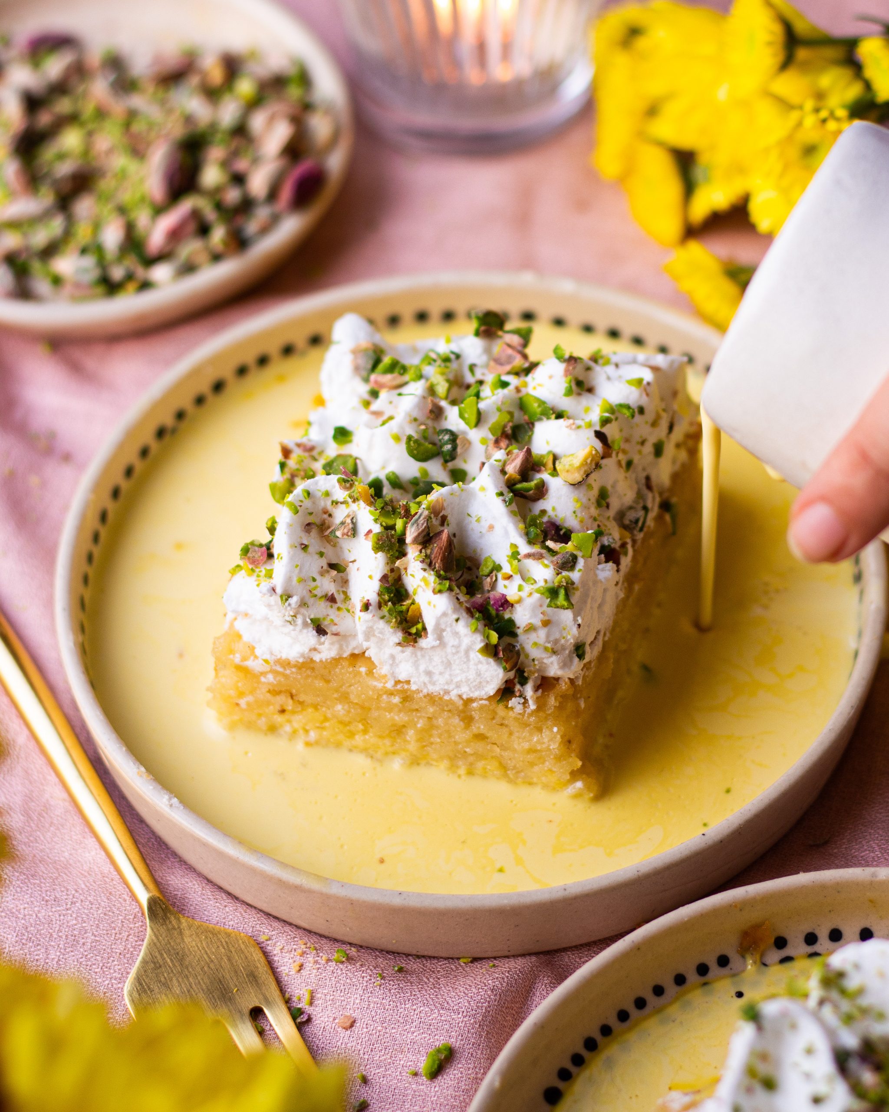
**Question:** how wide would u say the cake on second plate at column 461, row 552 is
Measure in centimetres. Answer in JSON.
**Answer:** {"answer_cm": 8.0}

**Question:** Looking at the cream sauce on plate at column 443, row 815, how wide is it in centimetres? Answer in JSON.
**Answer:** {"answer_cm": 14.9}

**Question:** Range to the yellow flower at column 617, row 114 in centimetres? Answer in JSON.
**Answer:** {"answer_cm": 41.5}

**Question:** Let me know the depth of the cream sauce on plate at column 443, row 815. Measure in centimetres. Answer in JSON.
**Answer:** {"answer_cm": 32.5}

**Question:** camera to the cake on second plate at column 461, row 552 distance pls
Measure in centimetres. Answer in JSON.
**Answer:** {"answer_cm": 32.0}

